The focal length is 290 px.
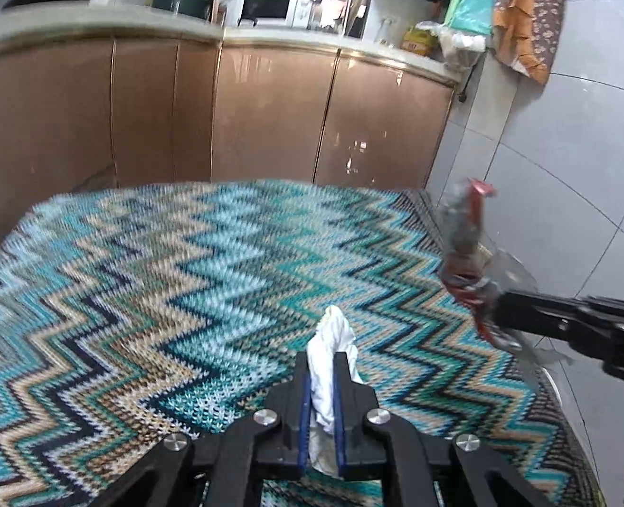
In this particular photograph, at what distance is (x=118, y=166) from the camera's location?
0.566 meters

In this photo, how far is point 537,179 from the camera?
1.981 feet

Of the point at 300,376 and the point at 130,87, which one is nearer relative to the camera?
the point at 300,376

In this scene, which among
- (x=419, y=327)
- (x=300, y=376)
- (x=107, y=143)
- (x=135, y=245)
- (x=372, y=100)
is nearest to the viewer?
(x=300, y=376)

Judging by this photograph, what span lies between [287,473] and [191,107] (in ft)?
3.418

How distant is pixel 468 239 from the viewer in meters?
0.123

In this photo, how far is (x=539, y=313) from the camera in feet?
0.337

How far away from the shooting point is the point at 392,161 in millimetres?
1087

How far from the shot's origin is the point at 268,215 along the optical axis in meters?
0.323

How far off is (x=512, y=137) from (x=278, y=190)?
831mm

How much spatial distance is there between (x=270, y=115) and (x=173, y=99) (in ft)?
1.327

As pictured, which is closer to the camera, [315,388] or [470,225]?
[315,388]

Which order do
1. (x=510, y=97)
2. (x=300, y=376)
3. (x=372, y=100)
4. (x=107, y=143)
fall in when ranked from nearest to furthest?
1. (x=300, y=376)
2. (x=107, y=143)
3. (x=510, y=97)
4. (x=372, y=100)

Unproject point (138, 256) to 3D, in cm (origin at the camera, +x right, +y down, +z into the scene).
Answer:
(-16.0, -0.1, 23.5)

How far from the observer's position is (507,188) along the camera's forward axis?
749 millimetres

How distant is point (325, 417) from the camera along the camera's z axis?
93mm

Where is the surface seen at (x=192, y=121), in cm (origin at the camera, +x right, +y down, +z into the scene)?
(-41.5, -46.9, 88.4)

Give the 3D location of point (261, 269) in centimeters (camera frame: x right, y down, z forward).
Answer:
(-4.3, 1.3, 24.8)

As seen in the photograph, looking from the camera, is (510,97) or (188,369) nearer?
(188,369)

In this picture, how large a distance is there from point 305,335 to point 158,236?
0.180 m

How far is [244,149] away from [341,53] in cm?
53.5

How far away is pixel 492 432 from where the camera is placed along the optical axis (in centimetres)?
14.5

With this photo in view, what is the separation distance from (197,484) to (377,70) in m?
1.138
